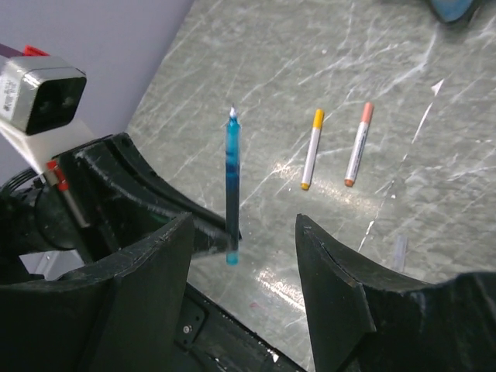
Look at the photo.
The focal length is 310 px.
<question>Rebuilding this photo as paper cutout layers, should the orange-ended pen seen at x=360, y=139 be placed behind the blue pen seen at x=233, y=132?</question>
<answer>Yes.</answer>
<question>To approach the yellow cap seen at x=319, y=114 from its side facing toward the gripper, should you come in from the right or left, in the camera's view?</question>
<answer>Left.</answer>
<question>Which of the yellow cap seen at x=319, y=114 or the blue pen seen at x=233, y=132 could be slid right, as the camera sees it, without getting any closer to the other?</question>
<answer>The yellow cap.</answer>
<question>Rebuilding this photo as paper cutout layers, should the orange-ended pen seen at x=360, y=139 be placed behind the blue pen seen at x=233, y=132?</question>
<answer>Yes.</answer>
